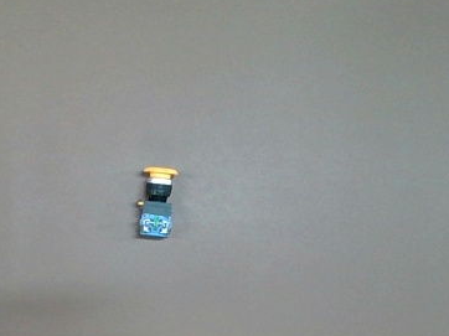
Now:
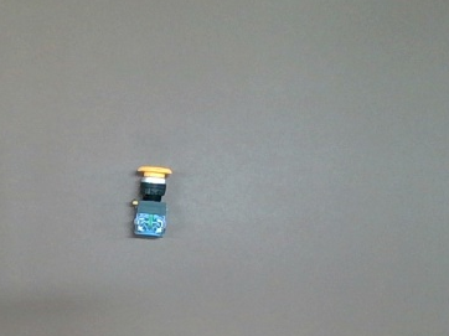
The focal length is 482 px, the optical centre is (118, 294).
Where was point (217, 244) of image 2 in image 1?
[222, 246]
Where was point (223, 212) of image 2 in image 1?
[229, 214]
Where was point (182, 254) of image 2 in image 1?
[187, 255]
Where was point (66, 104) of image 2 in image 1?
[73, 104]
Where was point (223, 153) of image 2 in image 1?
[229, 154]
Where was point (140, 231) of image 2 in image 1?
[145, 231]
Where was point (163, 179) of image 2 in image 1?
[169, 179]
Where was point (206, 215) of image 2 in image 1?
[211, 216]
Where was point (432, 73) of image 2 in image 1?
[439, 77]
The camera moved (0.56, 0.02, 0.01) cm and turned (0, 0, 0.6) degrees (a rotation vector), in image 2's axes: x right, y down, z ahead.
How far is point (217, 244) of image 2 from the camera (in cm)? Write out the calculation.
In image 1: (222, 246)
Lens distortion: small
Corrected for the turn = (222, 246) rotated by (0, 0, -0.6) degrees = (221, 245)
Parallax in x = 221 - 217 = 4 px, too small to triangulate
Estimated depth ≈ 56.5 cm
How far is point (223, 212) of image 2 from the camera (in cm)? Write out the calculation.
In image 1: (229, 214)
Lens distortion: small
Corrected for the turn = (229, 214) rotated by (0, 0, -0.6) degrees = (228, 213)
Parallax in x = 228 - 223 = 5 px, too small to triangulate
Estimated depth ≈ 56.0 cm
